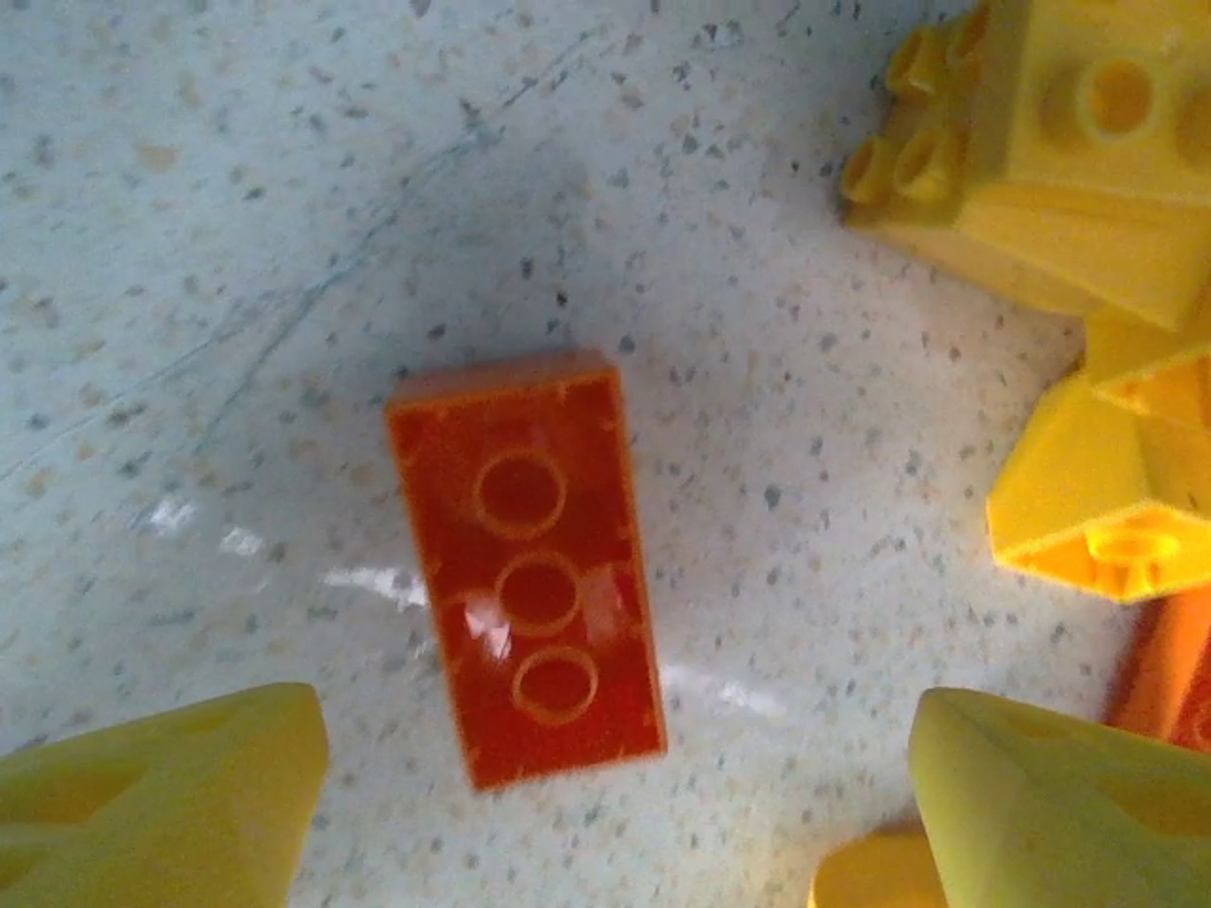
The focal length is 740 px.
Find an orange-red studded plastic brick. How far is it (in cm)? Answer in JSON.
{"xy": [511, 449], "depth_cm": 10.3}
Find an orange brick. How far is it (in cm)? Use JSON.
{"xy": [1166, 689], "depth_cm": 14.5}
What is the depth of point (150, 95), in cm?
10.0
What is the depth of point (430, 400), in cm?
9.8
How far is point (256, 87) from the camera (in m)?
0.102
